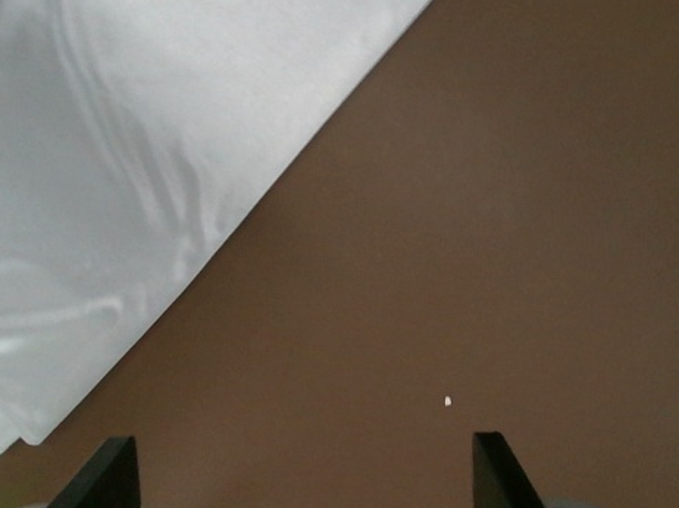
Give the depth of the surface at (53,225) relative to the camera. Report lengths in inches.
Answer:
22.3 in
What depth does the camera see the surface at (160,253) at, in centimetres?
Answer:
57.7 cm
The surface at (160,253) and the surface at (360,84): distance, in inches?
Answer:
10.3 in
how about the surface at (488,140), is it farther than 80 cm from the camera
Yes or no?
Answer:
No
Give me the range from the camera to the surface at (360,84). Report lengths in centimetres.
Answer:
55.2 cm
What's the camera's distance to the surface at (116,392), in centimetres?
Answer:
61.1 cm
